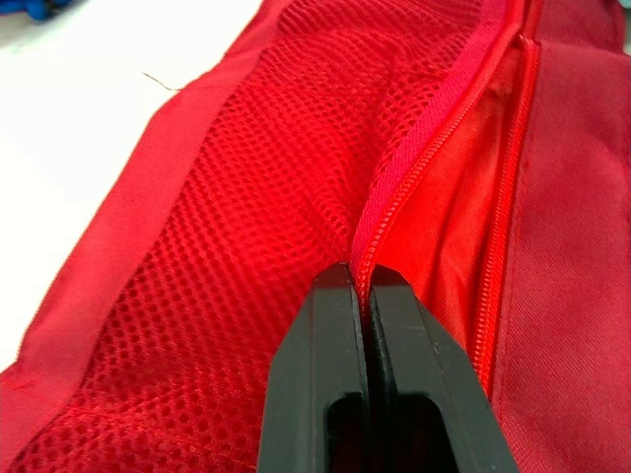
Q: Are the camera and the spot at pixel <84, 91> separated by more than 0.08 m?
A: yes
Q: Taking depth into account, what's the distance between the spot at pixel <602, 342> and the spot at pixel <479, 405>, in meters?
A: 0.058 m
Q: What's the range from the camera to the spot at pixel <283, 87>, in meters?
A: 0.147 m
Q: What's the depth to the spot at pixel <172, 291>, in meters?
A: 0.114 m
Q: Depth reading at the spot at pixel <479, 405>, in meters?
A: 0.057 m
